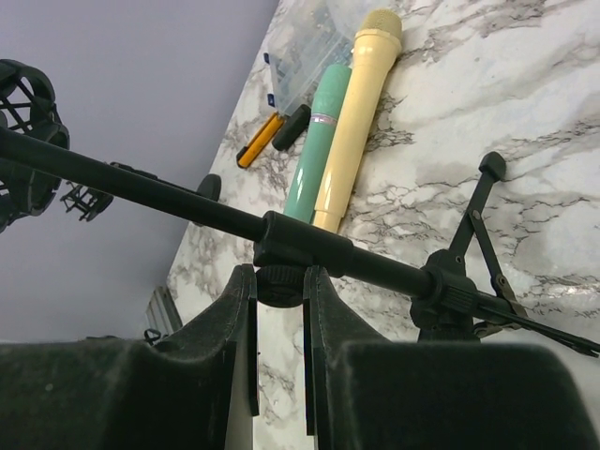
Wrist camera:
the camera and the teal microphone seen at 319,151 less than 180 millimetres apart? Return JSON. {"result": false}
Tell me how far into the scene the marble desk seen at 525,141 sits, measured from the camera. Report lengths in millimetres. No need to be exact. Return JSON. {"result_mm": 246}
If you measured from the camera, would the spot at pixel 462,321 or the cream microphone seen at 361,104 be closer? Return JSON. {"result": "spot at pixel 462,321"}
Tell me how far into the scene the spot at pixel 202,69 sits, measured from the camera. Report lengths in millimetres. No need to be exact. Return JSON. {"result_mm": 783}
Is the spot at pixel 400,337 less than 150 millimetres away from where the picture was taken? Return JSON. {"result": false}
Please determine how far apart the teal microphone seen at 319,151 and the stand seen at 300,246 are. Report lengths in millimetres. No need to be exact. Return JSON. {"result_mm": 272}
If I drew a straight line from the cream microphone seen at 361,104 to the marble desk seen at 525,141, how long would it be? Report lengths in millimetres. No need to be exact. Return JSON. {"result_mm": 162}
